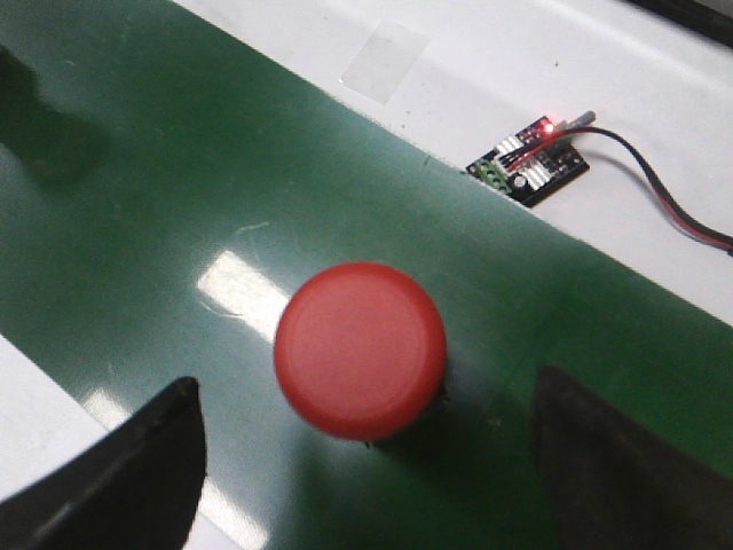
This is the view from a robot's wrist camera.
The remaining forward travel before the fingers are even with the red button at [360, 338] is 1 centimetre.
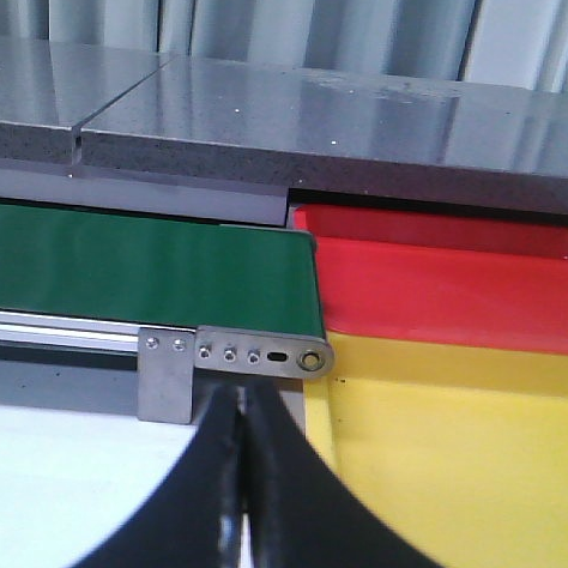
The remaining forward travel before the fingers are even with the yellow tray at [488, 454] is 20 centimetres.
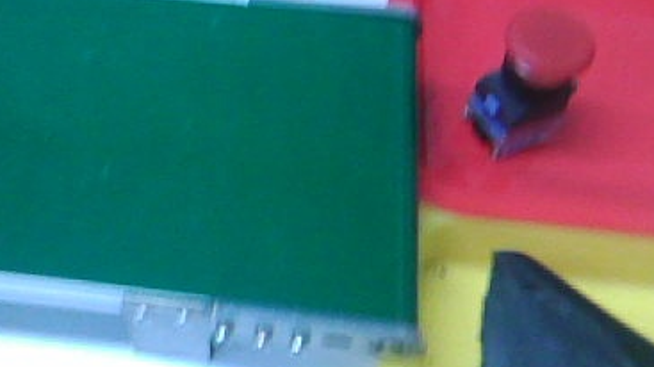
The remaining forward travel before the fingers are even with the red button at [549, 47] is 27 centimetres.
